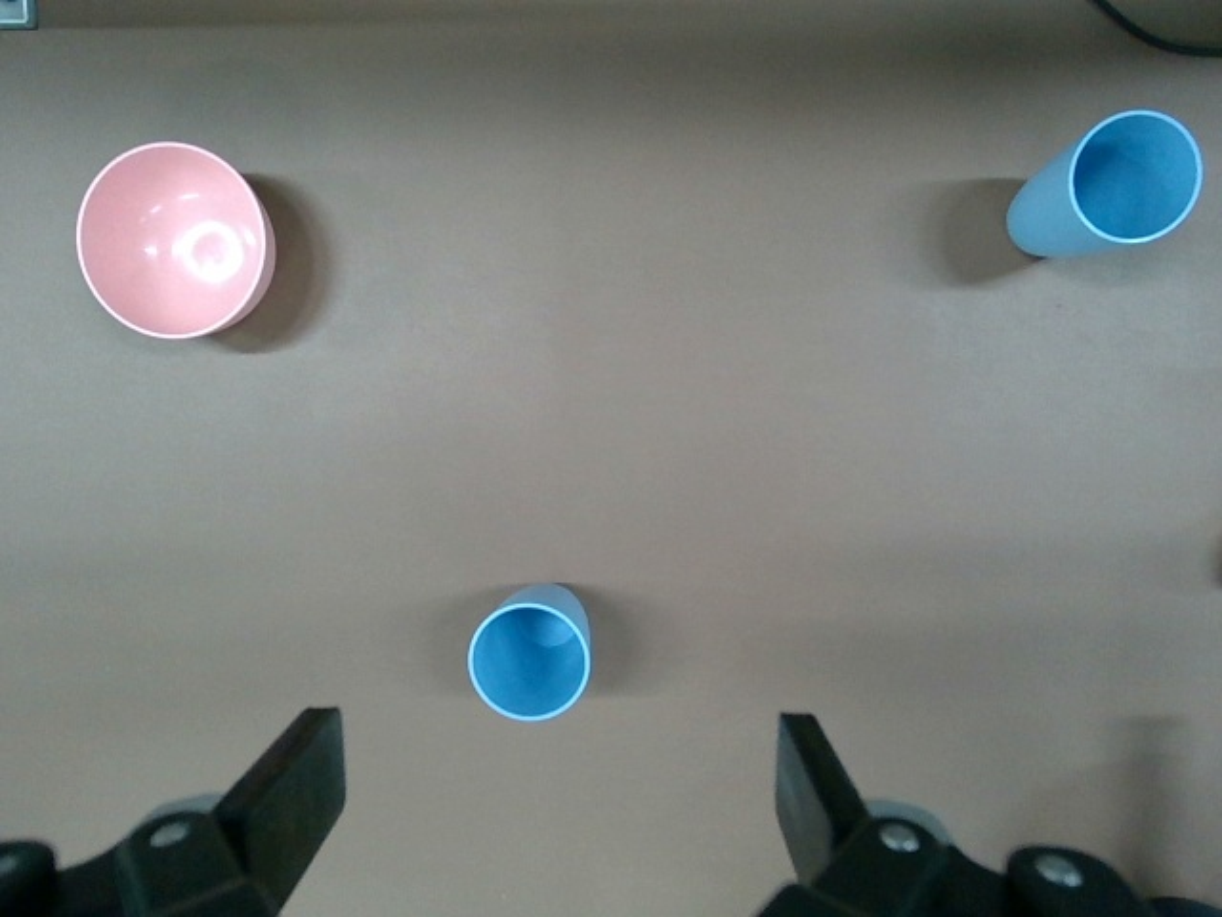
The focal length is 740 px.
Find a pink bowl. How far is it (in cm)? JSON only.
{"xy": [172, 239], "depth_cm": 54.8}
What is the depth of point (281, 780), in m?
0.122
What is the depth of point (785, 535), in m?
0.568
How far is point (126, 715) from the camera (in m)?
0.600
